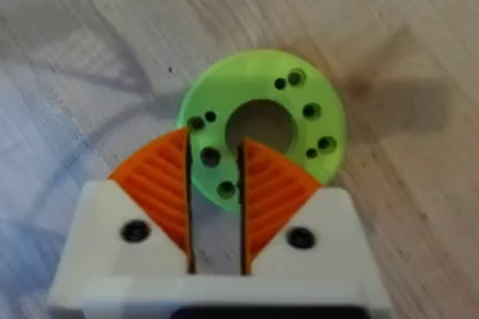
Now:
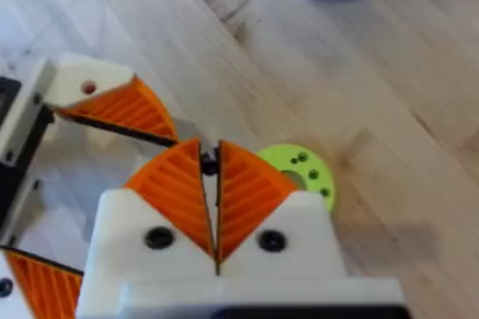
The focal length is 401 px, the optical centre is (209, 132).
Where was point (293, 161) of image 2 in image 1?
[278, 85]
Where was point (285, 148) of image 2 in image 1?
[264, 60]
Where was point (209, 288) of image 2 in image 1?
on the gripper
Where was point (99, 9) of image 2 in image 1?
out of view
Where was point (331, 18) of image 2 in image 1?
out of view
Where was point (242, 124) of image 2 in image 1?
[184, 10]
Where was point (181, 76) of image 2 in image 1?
out of view
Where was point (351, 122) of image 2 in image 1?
[381, 12]
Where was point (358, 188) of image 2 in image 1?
[380, 131]
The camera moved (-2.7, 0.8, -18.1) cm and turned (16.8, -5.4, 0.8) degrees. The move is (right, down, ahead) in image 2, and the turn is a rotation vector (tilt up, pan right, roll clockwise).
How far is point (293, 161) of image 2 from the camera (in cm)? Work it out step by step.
In image 1: (278, 85)
Lens distortion: small
With the camera's turn undone = (278, 85) rotated by (-16.8, 5.4, -0.8) degrees = (319, 203)
Shift in y = 203 - 161 = 42 px
Pixels from centre = 203 - 132 = 71 px
Depth = (focal length · move down - pixels from centre · move ahead) / shift = (401 · 0.8 - 71 · (-18.1)) / 42 = (320.8 - (-1285.1)) / 42 = 1605.9 / 42 = 38.2 cm
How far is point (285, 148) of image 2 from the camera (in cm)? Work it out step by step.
In image 1: (264, 60)
Lens distortion: small
With the camera's turn undone = (264, 60) rotated by (-16.8, 5.4, -0.8) degrees = (302, 177)
Shift in y = 177 - 148 = 29 px
Pixels from centre = 177 - 132 = 45 px
Depth = (focal length · move down - pixels from centre · move ahead) / shift = (401 · 0.8 - 45 · (-18.1)) / 29 = (320.8 - (-814.5)) / 29 = 1135.3 / 29 = 39.1 cm
